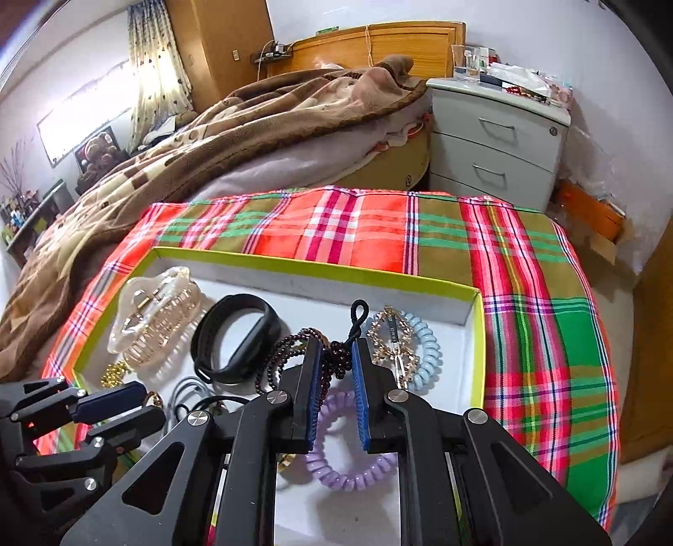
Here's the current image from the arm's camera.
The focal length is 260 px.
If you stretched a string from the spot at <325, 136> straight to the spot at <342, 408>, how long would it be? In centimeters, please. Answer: I'd say 51.4 cm.
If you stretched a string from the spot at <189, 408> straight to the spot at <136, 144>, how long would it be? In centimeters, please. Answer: I'd say 245.0 cm.
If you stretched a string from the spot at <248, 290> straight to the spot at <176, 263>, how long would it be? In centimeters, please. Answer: I'd say 8.8 cm.
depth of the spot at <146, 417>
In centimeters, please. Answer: Estimated at 10.1 cm.
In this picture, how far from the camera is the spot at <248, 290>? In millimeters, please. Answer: 191 mm from the camera.
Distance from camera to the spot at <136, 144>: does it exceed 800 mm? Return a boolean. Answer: true
